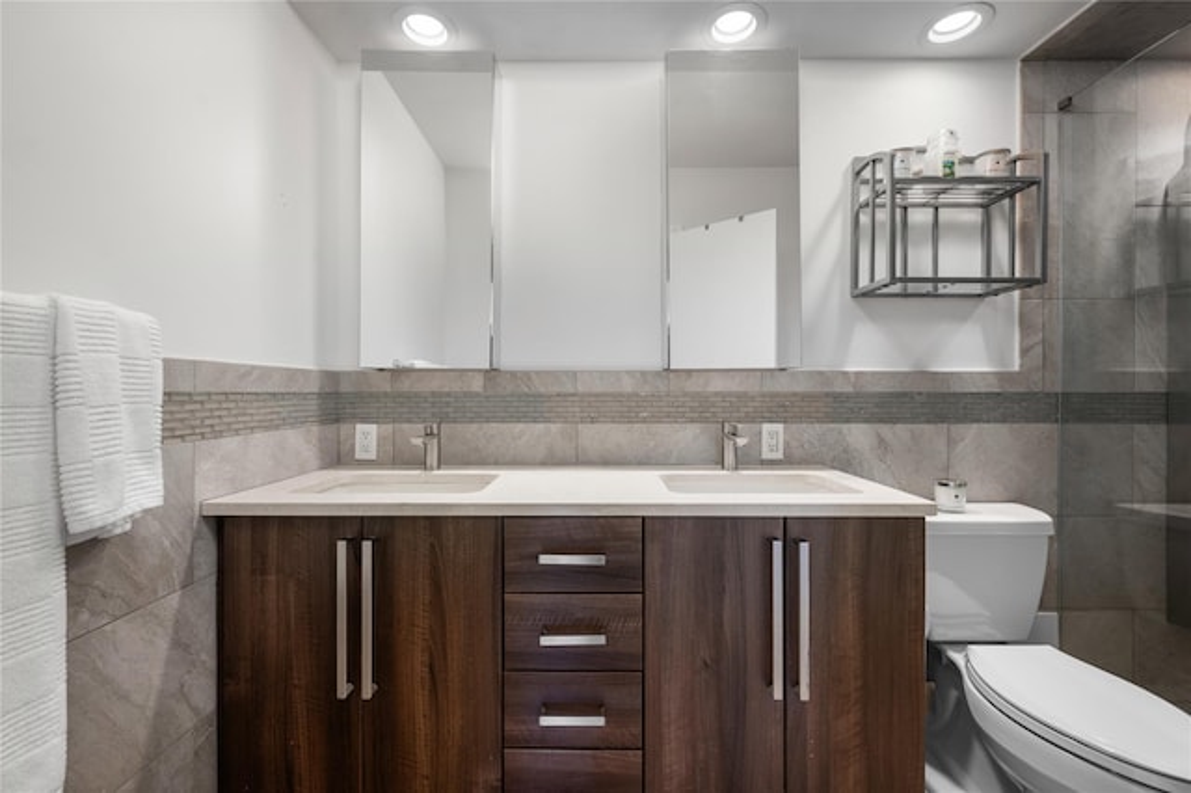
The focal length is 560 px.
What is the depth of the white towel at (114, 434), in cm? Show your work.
Endpoints: (108, 303), (108, 537)
Actual span ~ 34.2 cm
Apparent span = 537 - 303 = 234 px
Depth = focal length * actual span / apparent span = 560 * 34.2 / 234 = 81.8 cm
